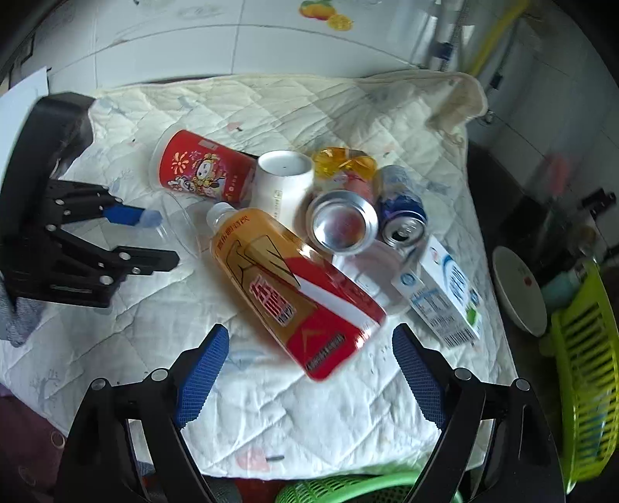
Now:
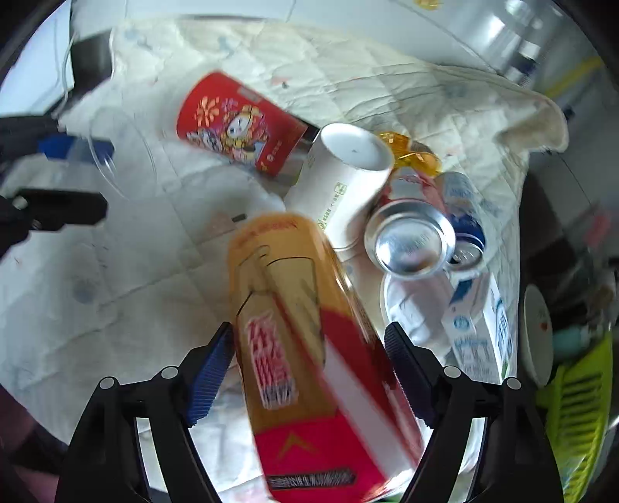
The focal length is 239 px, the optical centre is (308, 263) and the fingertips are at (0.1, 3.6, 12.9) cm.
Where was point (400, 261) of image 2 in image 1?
[336, 240]
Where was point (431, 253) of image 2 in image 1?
[358, 228]
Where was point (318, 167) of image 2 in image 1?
[260, 183]
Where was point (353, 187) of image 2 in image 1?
[286, 190]
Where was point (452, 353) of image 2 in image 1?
[412, 310]
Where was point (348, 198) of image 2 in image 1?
[286, 200]
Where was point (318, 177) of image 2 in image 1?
[262, 190]
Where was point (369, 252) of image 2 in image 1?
[312, 239]
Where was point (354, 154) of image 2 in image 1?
[284, 169]
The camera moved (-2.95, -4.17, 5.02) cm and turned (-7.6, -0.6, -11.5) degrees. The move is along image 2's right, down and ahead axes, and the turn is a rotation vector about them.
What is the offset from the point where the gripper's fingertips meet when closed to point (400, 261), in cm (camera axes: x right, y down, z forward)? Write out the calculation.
Match in image 1: (336, 240)
Lens distortion: too large to triangulate
Estimated depth: about 15.6 cm
Right of the camera: about 6.4 cm
Down from the camera: about -0.1 cm
Offset = (right, down, depth) - fingertips = (6.4, -0.1, 15.6) - (0.1, 3.6, 12.9) = (6.3, -3.7, 2.7) cm
Would the fingertips close on that exact spot? no
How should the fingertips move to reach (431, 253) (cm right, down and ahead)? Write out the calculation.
Match in image 1: (358, 228)
Lens distortion: too large to triangulate
Estimated depth: about 14.5 cm
Right of the camera: about 8.3 cm
Down from the camera: about -0.7 cm
Offset = (right, down, depth) - fingertips = (8.3, -0.7, 14.5) - (0.1, 3.6, 12.9) = (8.2, -4.3, 1.6) cm
Would the fingertips close on that exact spot? no
